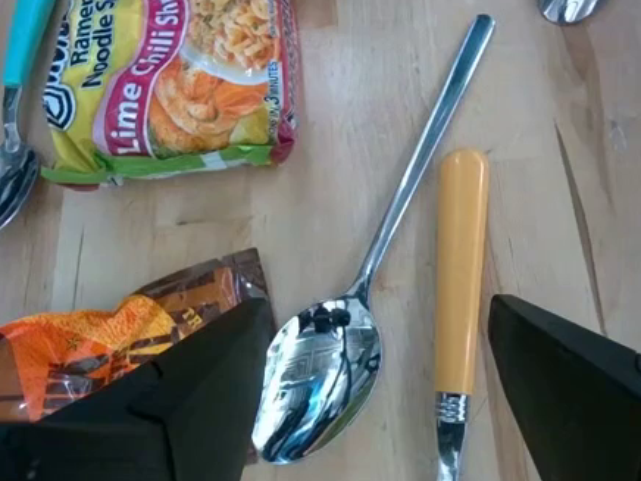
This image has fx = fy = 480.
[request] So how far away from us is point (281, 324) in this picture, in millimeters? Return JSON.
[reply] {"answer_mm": 191}
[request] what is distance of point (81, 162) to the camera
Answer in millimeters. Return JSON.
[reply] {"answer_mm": 193}
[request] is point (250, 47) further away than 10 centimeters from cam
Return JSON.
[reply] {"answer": true}
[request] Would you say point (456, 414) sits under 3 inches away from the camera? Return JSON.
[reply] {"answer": false}
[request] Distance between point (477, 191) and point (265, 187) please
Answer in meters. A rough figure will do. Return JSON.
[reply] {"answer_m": 0.09}
